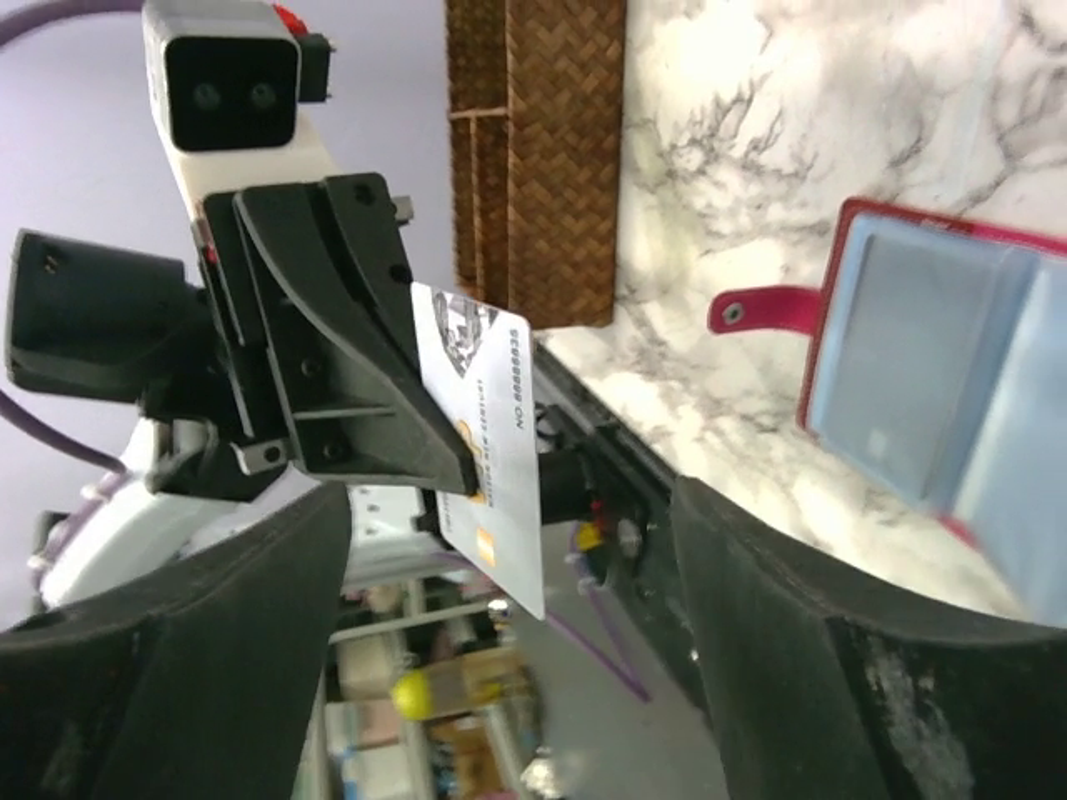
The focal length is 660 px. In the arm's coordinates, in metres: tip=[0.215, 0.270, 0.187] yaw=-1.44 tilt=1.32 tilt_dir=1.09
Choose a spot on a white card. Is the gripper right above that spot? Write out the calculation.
White card: pixel (484, 450)
Spot straight below the gripper: (1026, 418)
Offset right in the picture ≈ -0.028 m
Offset up in the picture ≈ -0.001 m
Picture right, in the arm's axes = (cos(yaw), sin(yaw)) = (cos(-1.44), sin(-1.44)) = (0.130, -0.991)
Picture up, in the arm's axes = (-sin(yaw), cos(yaw)) = (0.991, 0.130)
Move = offset right × picture right + offset up × picture up = -0.028 × (0.130, -0.991) + (-0.001) × (0.991, 0.130) = (-0.005, 0.028) m
New position = tip + move = (0.215, 0.270) + (-0.005, 0.028) = (0.210, 0.298) m
Distance to move = √((-0.005)² + 0.028²) = 0.028 m
Lined up (within 0.02 m)? 0.028 ≥ 0.02, so no
